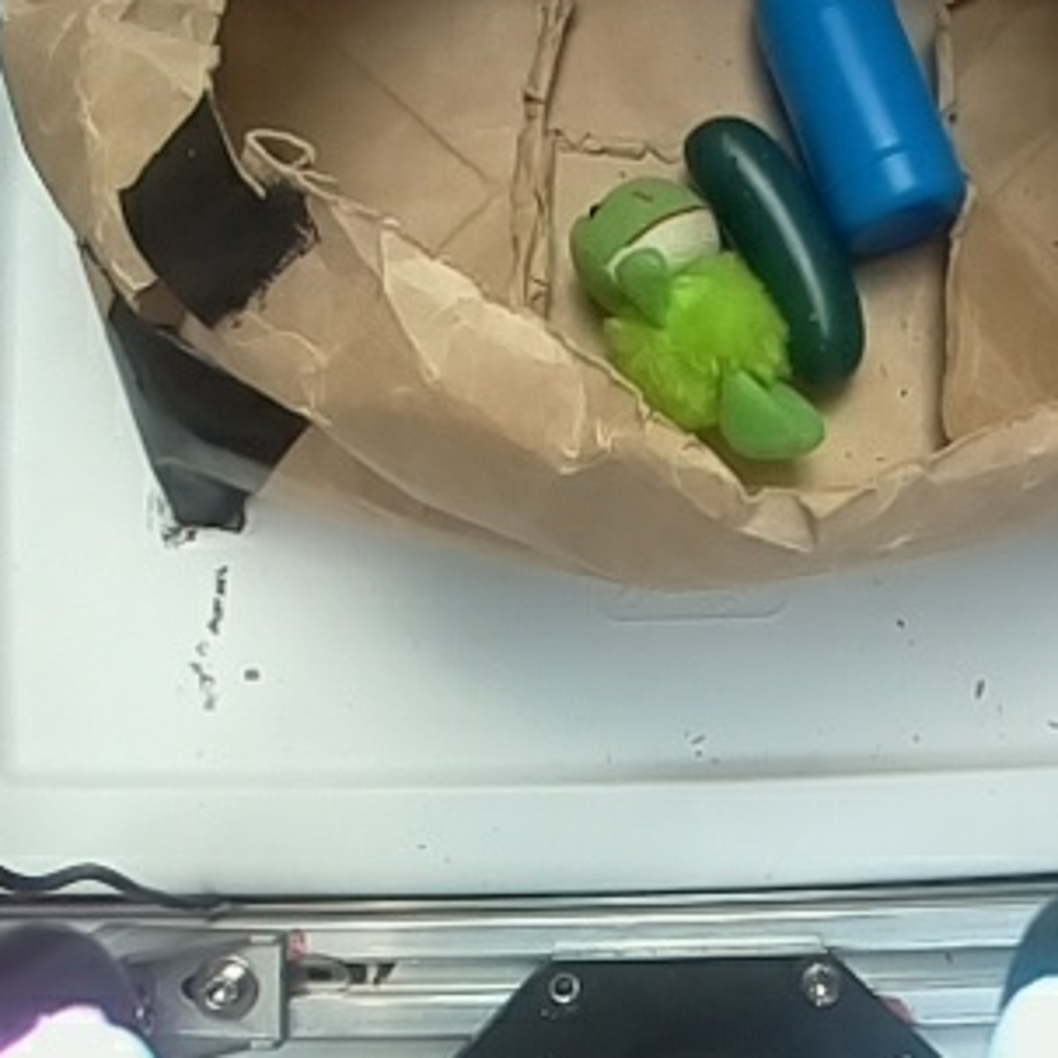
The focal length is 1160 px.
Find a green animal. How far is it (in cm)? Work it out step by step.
Location: (696, 329)
Edges: (602, 202), (784, 458)
Apparent size = √((784 - 602)² + (458 - 202)²) = 314 px
Physical size ≈ 7.3 cm
Depth = focal length × physical size / apparent size = 1160 × 7.3 / 314 = 27.0 cm
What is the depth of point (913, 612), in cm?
28.5
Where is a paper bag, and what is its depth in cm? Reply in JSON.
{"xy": [354, 1], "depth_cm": 29.9}
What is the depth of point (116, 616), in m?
0.291
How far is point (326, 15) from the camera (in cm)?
30.0
